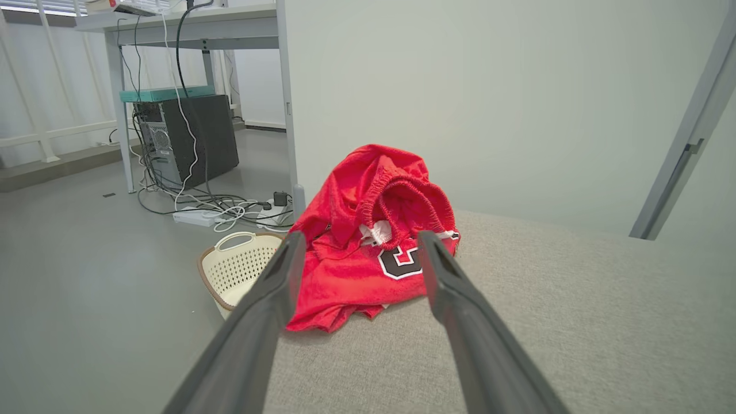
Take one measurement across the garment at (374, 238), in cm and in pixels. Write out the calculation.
Real size ≈ 20.0 cm
Endpoints: (371, 318), (379, 145)
Apparent size = √((379 - 371)² + (318 - 145)²) = 173 px
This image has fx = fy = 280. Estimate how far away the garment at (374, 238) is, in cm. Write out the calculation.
Depth = focal length · real size / apparent size = 280 · 20.0 / 173 = 32.4 cm
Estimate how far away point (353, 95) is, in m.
0.783
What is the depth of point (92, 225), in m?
1.185
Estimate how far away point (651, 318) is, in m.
0.272
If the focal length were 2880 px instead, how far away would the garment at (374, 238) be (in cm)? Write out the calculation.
Depth = focal length · real size / apparent size = 2880 · 20.0 / 173 = 332.9 cm
